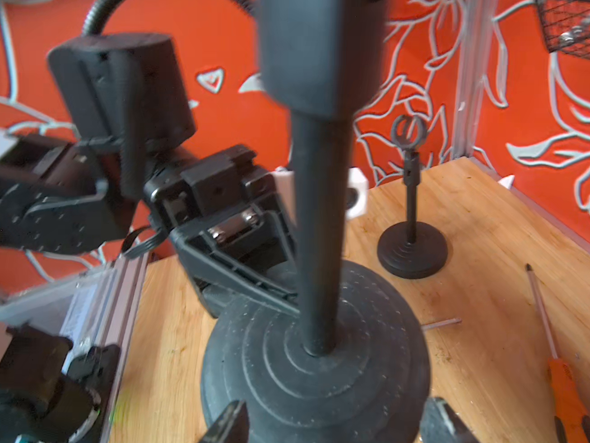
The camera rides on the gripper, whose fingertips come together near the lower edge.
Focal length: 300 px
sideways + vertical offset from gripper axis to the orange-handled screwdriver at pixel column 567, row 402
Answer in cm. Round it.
23 cm right, then 19 cm down
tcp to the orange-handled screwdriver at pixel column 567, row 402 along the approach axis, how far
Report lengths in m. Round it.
0.15 m
